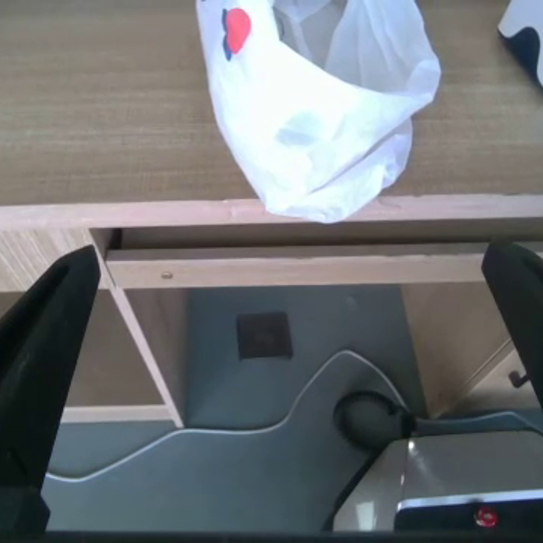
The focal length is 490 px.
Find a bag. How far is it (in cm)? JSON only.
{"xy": [335, 106], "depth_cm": 28.7}
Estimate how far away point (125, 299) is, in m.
0.57
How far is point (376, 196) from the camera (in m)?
0.38
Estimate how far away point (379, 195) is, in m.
0.38
